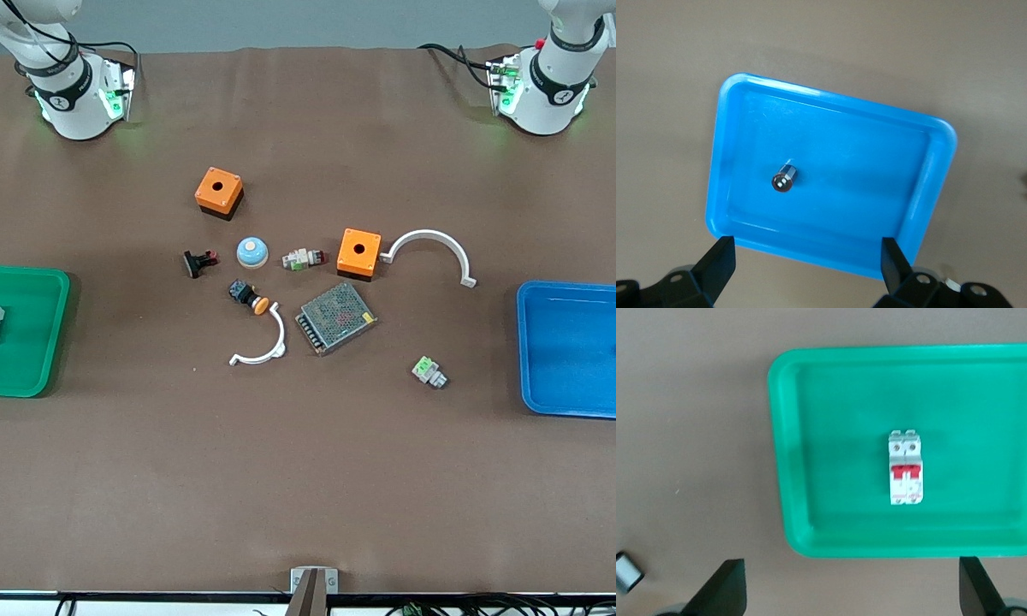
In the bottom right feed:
so is the breaker @ (904,469) left of the tool tip or what
Options: Yes | No
No

alignment move for the green tray @ (827,440)?
Options: 5 cm right / 1 cm up | 5 cm left / 1 cm up
5 cm left / 1 cm up

I need the approach-axis distance from the fingertips to the breaker @ (904,469).
Options: 22 cm | 11 cm
22 cm

